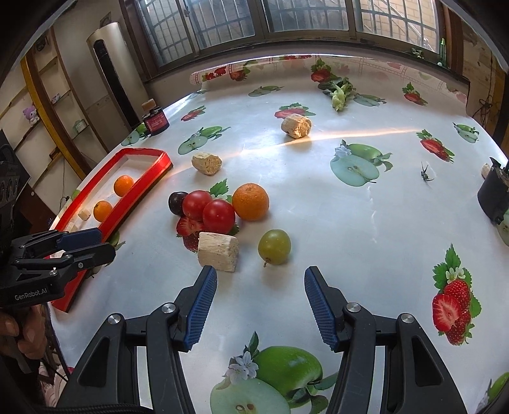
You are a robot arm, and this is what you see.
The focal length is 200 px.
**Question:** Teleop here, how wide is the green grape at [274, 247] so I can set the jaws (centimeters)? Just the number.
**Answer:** 2.6

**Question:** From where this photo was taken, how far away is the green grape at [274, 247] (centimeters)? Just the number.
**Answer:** 14.6

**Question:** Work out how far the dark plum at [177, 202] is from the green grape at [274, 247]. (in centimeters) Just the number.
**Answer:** 12.0

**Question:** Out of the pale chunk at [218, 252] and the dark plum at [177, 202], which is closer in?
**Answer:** pale chunk

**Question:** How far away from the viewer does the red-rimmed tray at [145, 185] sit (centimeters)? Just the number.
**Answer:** 24.5

